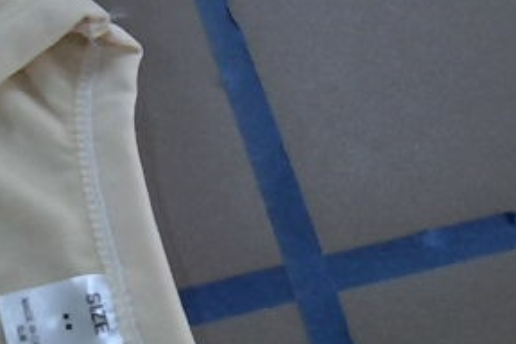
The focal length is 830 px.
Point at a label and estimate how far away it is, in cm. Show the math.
Location: (60, 325)
Endpoints: (6, 338), (112, 312)
Size in pixels = sqrt((112 - 6)**2 + (338 - 312)**2) = 109 px
True size ~ 2.5 cm
Distance from the camera = focal length * true size / size in pixels = 830 * 2.5 / 109 = 19.0 cm
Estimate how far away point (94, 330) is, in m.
0.189
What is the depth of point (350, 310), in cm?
19.4
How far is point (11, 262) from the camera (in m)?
0.199
